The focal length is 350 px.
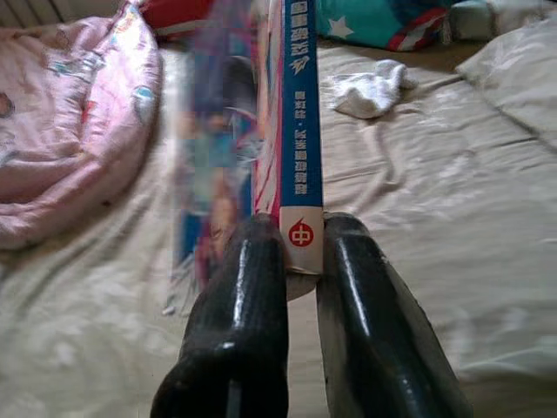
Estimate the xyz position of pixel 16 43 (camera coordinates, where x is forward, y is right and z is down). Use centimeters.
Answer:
(108.0, -80.4, -50.3)

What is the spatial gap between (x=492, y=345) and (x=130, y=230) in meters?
0.483

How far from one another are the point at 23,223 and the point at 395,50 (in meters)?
0.827

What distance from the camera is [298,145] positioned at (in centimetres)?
9.1

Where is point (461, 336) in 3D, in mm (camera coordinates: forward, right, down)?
(361, 195, 137)

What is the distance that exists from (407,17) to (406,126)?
292 mm

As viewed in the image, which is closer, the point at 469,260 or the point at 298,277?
the point at 298,277

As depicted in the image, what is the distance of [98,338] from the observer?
40.2 centimetres

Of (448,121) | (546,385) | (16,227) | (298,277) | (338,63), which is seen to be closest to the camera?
(298,277)

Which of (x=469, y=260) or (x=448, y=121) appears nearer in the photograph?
(x=469, y=260)

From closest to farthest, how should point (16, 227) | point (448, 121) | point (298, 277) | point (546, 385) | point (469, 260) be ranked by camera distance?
point (298, 277) < point (546, 385) < point (469, 260) < point (16, 227) < point (448, 121)

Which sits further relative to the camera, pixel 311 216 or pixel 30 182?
pixel 30 182

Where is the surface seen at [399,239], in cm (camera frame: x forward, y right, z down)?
(46.1, 16.5, 4.6)

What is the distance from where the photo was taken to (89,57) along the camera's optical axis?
0.934 m

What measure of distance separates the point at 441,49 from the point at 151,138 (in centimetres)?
69.1

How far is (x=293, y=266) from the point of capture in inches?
3.15

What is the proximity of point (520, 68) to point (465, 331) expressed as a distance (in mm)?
497

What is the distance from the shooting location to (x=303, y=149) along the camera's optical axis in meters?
0.090

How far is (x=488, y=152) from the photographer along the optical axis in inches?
22.42

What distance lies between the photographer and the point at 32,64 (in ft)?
3.133

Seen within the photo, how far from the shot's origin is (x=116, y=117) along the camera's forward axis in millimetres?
647

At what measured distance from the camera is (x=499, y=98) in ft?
2.046

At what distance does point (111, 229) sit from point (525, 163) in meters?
0.647
